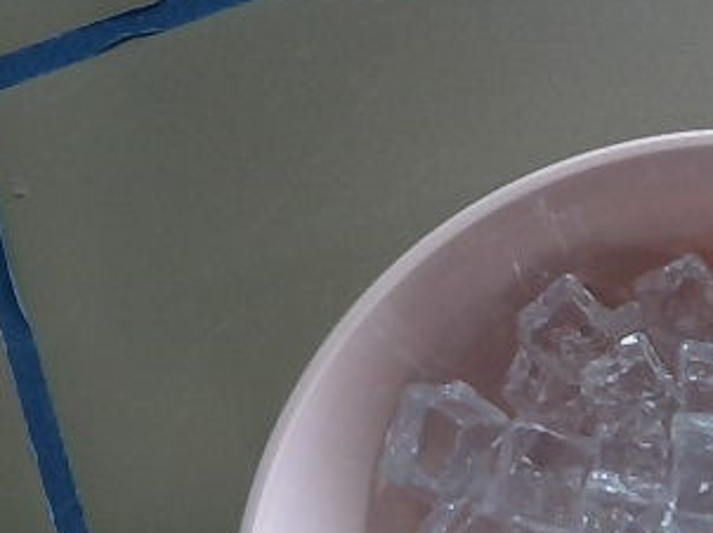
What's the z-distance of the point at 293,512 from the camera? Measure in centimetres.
approximately 23.7 cm
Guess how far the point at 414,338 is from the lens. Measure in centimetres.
approximately 24.9 cm
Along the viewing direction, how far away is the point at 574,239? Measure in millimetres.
approximately 248 mm
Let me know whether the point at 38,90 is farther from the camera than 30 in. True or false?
false
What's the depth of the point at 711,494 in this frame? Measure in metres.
approximately 0.252 m
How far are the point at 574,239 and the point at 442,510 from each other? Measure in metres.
approximately 0.078 m
